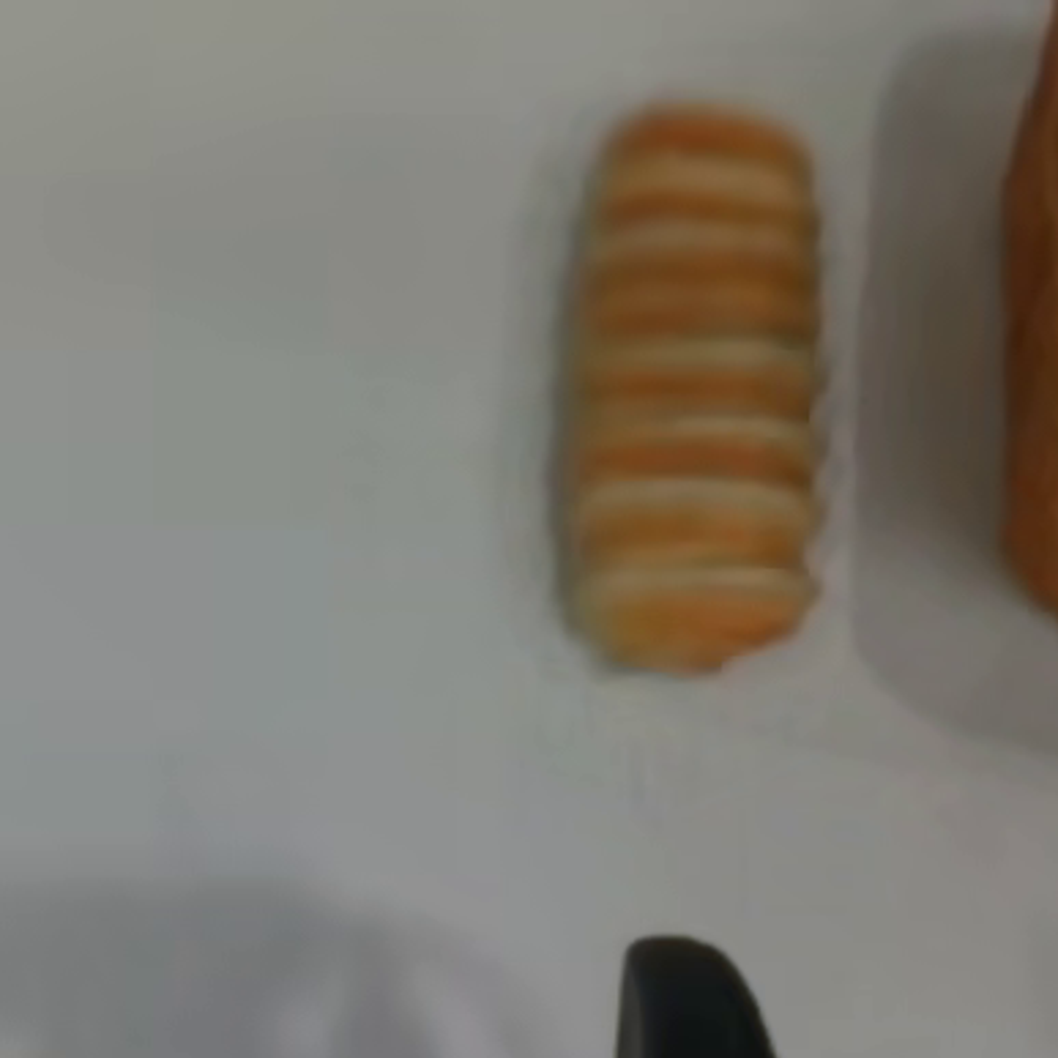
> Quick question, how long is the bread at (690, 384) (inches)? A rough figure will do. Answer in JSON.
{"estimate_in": 6}
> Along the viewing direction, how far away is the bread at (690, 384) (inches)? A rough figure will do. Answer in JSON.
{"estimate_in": 16}
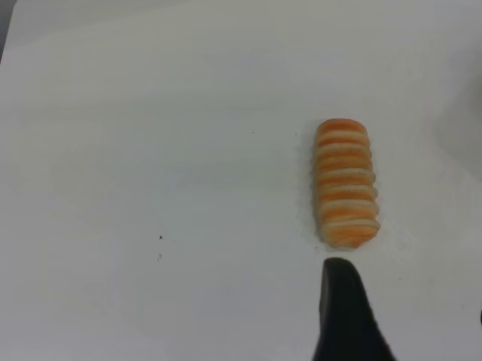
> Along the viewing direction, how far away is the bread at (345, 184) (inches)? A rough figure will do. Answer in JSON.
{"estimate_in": 19}
